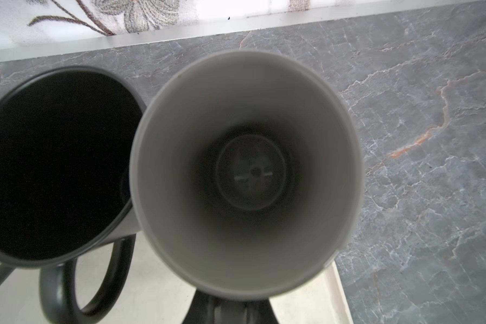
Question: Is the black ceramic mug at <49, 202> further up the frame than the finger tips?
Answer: yes

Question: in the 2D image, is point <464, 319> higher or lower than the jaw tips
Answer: lower

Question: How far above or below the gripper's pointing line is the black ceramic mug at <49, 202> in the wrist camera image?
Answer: up by 1.9 centimeters

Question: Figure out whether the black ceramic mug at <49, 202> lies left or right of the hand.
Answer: left

